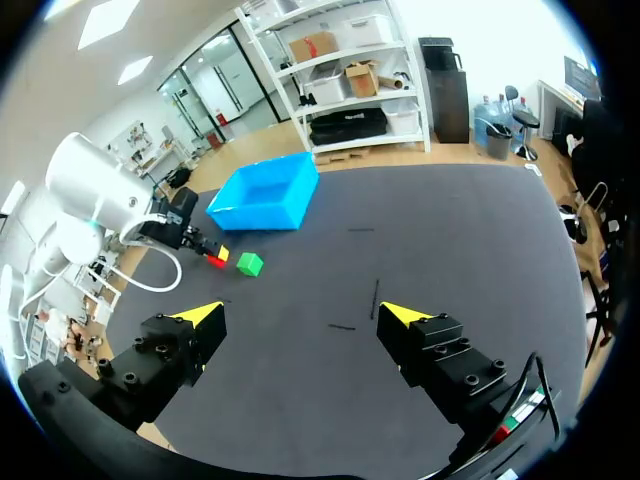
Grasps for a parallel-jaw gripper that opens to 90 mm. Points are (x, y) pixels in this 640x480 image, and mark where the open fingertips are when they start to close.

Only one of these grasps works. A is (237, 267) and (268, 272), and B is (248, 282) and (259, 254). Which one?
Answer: B

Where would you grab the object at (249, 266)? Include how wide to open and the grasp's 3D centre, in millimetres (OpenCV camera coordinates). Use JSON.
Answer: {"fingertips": [[246, 281], [261, 254]], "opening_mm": 61, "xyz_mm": [-99, 63, 374]}

